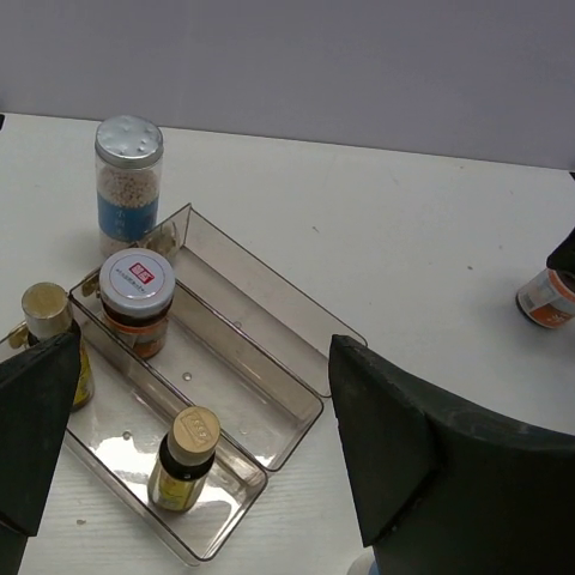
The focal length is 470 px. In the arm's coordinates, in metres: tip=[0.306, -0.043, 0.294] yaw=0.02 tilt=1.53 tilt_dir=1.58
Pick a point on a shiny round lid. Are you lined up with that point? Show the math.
Shiny round lid: at (194, 434)
Spot straight below the gripper: (144, 523)
Offset right in the image: about 0.016 m
Offset up in the image: about 0.019 m
Image right, in the arm's axes = (cos(yaw), sin(yaw)) = (cos(0.02), sin(0.02)) = (1.000, 0.020)
Image up, in the arm's axes = (-sin(yaw), cos(yaw)) = (-0.020, 1.000)
Move = offset right * image right + offset up * image up = 0.016 * (1.000, 0.020) + 0.019 * (-0.020, 1.000) = (0.016, 0.019) m
New position = tip + move = (0.306, -0.043) + (0.016, 0.019) = (0.322, -0.024) m
Distance to move = sqrt(0.016^2 + 0.019^2) = 0.025 m
Lined up (within 0.02 m)? 0.025 >= 0.02, so no
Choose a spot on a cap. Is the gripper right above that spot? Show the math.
Cap: at (127, 140)
Spot straight below the gripper: (144, 523)
Offset right in the image: about -0.052 m
Offset up in the image: about 0.266 m
Image right, in the arm's axes = (cos(yaw), sin(yaw)) = (cos(0.02), sin(0.02)) = (1.000, 0.020)
Image up, in the arm's axes = (-sin(yaw), cos(yaw)) = (-0.020, 1.000)
Move = offset right * image right + offset up * image up = -0.052 * (1.000, 0.020) + 0.266 * (-0.020, 1.000) = (-0.057, 0.265) m
New position = tip + move = (0.306, -0.043) + (-0.057, 0.265) = (0.249, 0.222) m
Distance to move = sqrt((-0.057)^2 + 0.265^2) = 0.271 m
Lined up (within 0.02 m)? 0.271 >= 0.02, so no
